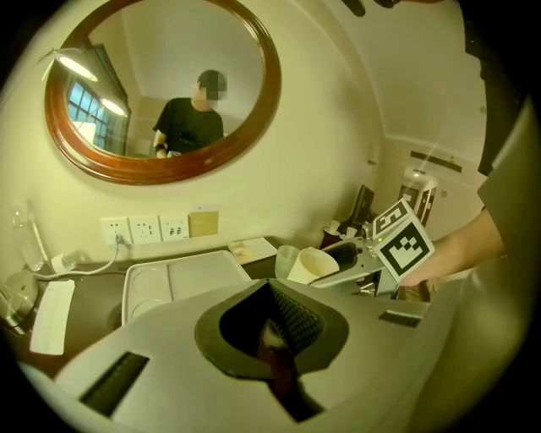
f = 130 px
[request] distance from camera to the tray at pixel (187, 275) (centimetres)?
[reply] around 30.3 centimetres
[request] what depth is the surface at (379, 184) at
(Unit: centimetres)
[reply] around 249.9 centimetres
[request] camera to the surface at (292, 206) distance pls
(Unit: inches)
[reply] around 28.0 inches
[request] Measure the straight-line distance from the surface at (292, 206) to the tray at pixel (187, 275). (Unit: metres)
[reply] around 0.587 metres
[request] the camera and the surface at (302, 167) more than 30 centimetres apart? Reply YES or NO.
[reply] YES
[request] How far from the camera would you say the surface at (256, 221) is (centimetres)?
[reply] around 58.3 centimetres
